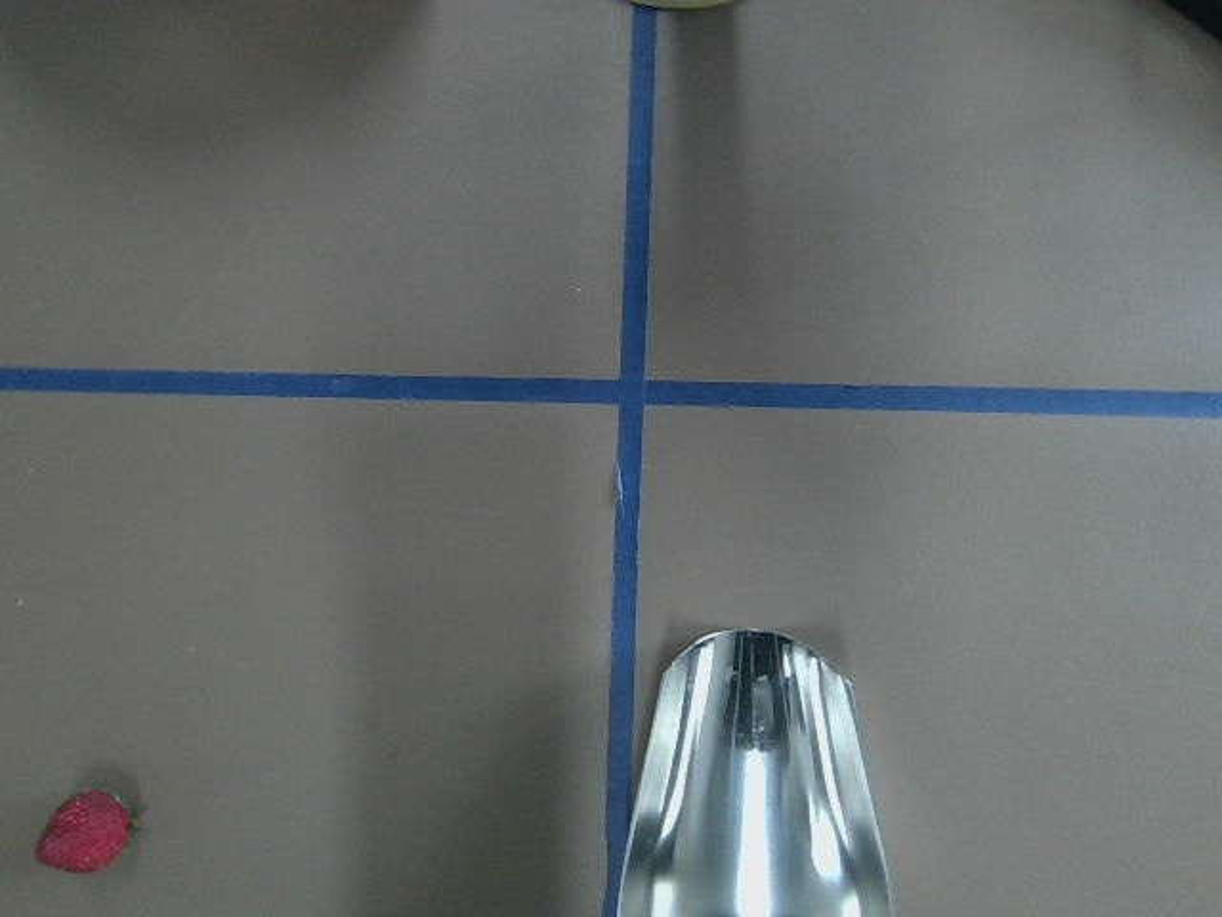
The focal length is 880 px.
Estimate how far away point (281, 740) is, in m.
0.370
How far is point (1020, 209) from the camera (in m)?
0.355
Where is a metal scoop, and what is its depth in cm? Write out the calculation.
Pixel: (753, 820)
Opposite edges: (642, 773), (863, 773)
Size in pixels = 863 - 642 = 221 px
Actual size ≈ 8.5 cm
Distance from the camera = focal length * actual size / size in pixels = 880 * 8.5 / 221 = 33.8 cm
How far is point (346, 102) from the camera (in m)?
0.375
